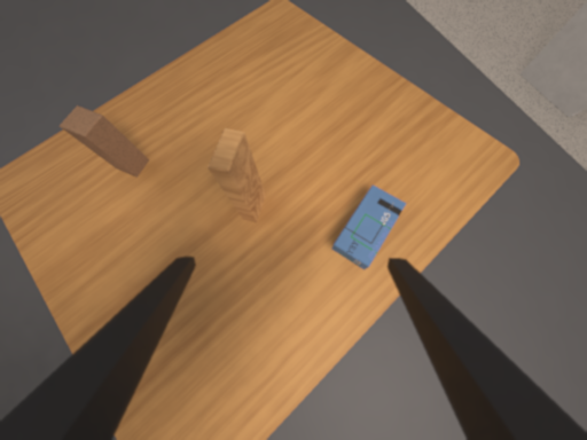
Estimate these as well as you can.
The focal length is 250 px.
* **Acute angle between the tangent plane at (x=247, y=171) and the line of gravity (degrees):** 0 deg
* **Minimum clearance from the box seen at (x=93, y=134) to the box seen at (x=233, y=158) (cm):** 12.2 centimeters
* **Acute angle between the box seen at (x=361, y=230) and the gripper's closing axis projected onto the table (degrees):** 56 deg
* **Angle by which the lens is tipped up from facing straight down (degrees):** 20 deg
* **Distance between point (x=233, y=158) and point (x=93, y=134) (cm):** 14.2 centimeters
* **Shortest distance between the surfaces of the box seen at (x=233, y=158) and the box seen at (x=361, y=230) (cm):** 7.5 centimeters
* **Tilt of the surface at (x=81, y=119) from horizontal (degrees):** 0 deg
